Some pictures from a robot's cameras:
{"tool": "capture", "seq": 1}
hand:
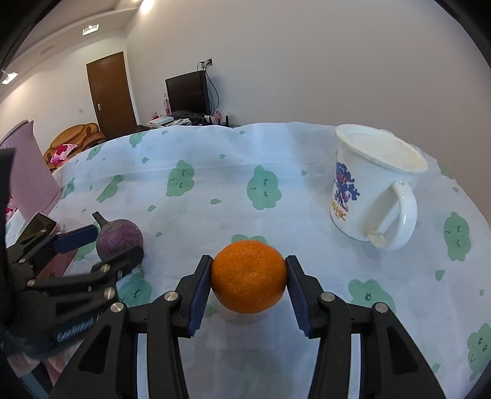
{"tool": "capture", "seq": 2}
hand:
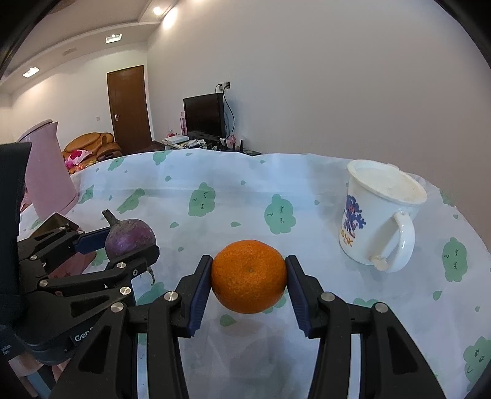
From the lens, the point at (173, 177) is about 0.31 meters away.
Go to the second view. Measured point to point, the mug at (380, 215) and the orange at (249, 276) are 0.13 meters apart.
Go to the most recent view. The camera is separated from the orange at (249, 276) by 0.10 meters.
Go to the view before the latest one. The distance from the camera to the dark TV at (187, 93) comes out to 1.51 meters.
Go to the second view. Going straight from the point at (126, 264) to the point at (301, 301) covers 0.11 meters.
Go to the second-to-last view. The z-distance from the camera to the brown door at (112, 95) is 2.61 meters.
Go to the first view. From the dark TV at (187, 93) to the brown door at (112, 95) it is 2.82 meters.
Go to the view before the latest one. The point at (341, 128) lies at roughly 0.15 meters from the camera.
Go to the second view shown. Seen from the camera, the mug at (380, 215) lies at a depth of 0.14 meters.
